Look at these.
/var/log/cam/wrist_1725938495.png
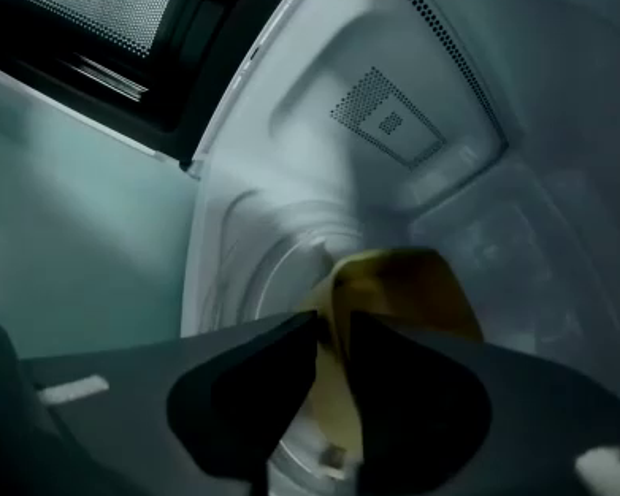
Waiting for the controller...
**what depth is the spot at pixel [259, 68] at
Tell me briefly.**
Roughly 12.9 centimetres from the viewpoint.

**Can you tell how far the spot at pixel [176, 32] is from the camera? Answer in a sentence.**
The camera is 11.3 centimetres from the spot at pixel [176, 32].

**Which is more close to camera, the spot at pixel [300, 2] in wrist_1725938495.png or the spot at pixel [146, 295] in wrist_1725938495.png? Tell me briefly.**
The spot at pixel [300, 2] in wrist_1725938495.png, it seems.

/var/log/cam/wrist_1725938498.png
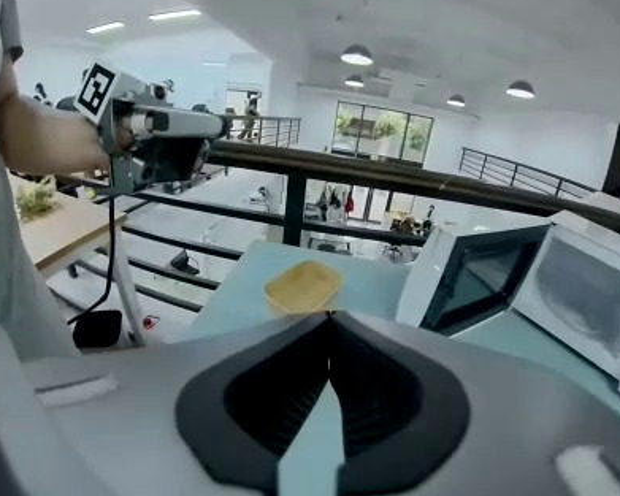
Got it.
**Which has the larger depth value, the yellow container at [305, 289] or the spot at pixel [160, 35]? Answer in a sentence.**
The spot at pixel [160, 35] is farther.

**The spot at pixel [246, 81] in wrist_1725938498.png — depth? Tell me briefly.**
About 461.5 centimetres.

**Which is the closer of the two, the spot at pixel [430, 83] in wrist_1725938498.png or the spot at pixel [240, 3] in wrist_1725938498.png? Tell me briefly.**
The spot at pixel [240, 3] in wrist_1725938498.png, it seems.

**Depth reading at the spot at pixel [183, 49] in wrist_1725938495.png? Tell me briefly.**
About 12.3 centimetres from the camera.

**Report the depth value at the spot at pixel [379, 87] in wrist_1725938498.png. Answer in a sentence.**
I'd say 588.9 centimetres.

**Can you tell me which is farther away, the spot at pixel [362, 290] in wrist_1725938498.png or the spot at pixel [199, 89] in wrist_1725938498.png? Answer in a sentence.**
I'd go with the spot at pixel [199, 89] in wrist_1725938498.png.

